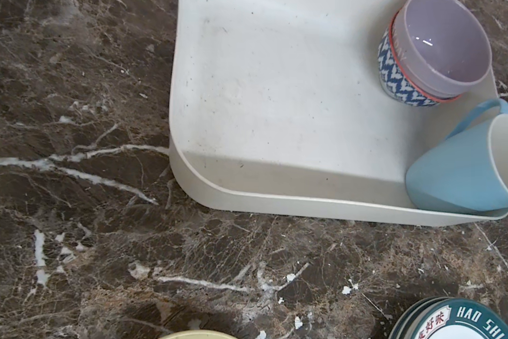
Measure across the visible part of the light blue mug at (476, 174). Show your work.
Physical size ≈ 8.5 cm
Edges: (447, 136), (503, 208)
Size in the image = √((503 − 447)² + (208 − 136)²) = 91 px
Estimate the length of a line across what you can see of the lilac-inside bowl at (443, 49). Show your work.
Physical size ≈ 11.3 cm
Edges: (406, 2), (474, 85)
Size in the image = √((474 − 406)² + (85 − 2)²) = 107 px
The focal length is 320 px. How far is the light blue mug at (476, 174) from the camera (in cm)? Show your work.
Distance = focal length × physical size ÷ size in the image = 320 × 8.5 ÷ 91 = 29.9 cm
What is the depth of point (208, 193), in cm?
24.0
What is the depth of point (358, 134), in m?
0.37
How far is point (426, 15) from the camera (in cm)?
37.0
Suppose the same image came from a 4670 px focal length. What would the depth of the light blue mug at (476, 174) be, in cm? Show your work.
Distance = focal length × physical size ÷ size in the image = 4670 × 8.5 ÷ 91 = 436.2 cm
